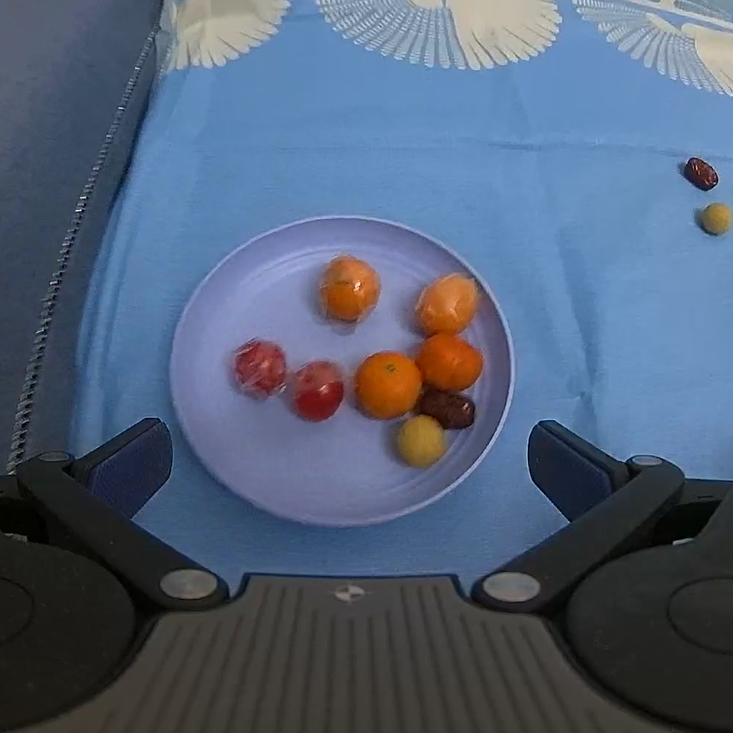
distance from camera to the small yellow fruit at (419, 441) ... 11.4 inches
distance from camera to the loose yellow fruit at (714, 218) ... 15.0 inches
distance from camera to the lilac plate ... 13.6 inches
distance from camera to the loose dark date ... 15.9 inches
width of the small yellow fruit at (419, 441) in scene ... 1.1 inches
